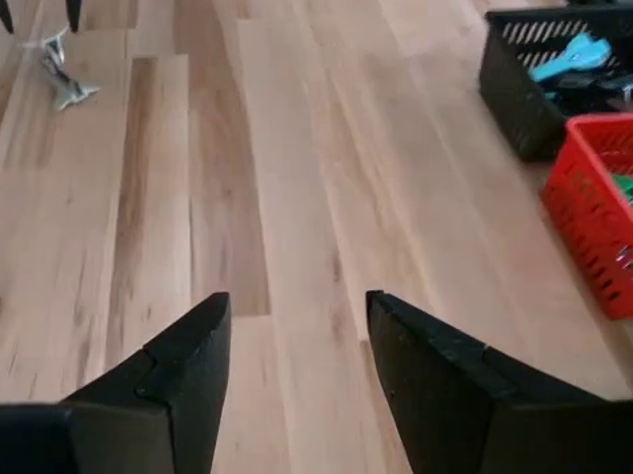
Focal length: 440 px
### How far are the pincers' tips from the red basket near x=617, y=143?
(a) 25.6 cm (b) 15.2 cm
(a) 25.6 cm

